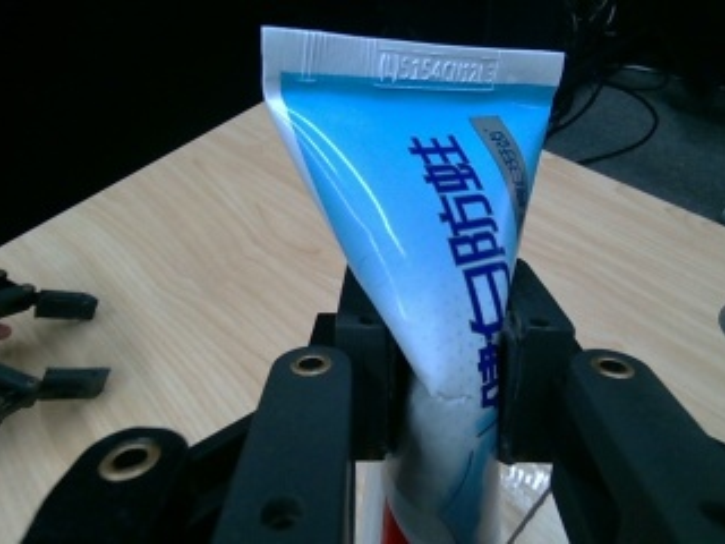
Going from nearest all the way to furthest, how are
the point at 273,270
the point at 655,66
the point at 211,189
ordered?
the point at 273,270 < the point at 211,189 < the point at 655,66

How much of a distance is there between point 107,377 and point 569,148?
141.3cm

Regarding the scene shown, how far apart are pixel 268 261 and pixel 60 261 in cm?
20.1

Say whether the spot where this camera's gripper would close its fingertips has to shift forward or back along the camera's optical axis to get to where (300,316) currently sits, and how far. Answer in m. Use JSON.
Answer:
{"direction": "forward", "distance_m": 0.275}

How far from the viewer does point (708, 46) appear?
1.225 m

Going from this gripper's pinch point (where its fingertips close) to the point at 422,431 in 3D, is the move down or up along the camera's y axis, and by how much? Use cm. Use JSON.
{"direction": "down", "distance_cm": 2.0}

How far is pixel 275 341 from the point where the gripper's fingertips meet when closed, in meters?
0.278

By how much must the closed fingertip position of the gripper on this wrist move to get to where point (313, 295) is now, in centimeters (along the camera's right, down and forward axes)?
(-5.4, 1.2, 28.5)

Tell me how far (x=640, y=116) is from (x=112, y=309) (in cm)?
161.4

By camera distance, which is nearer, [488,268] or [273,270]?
[488,268]

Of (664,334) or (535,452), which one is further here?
(664,334)

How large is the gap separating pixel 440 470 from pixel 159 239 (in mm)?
440

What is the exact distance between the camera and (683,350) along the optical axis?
32.0 centimetres

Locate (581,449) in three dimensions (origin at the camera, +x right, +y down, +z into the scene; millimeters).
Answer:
(30, 25, 66)

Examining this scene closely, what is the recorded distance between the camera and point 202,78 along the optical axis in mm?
878

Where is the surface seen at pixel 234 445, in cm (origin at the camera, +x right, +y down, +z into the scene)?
(-1.8, 2.4, 6.9)

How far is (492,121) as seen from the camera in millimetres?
92

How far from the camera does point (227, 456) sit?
0.068 meters

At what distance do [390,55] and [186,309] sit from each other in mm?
360

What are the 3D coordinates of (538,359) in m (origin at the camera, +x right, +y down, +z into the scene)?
(0.027, 0.014, 0.075)

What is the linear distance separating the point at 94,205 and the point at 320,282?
0.899 ft

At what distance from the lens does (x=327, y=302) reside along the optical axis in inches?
15.42

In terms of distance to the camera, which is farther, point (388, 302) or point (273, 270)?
point (273, 270)

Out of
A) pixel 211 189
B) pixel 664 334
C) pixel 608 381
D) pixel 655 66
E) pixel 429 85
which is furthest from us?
pixel 655 66

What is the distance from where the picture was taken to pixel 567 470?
7.1cm

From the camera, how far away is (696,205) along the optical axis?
1.226 metres

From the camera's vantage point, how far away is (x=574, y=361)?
7.2cm
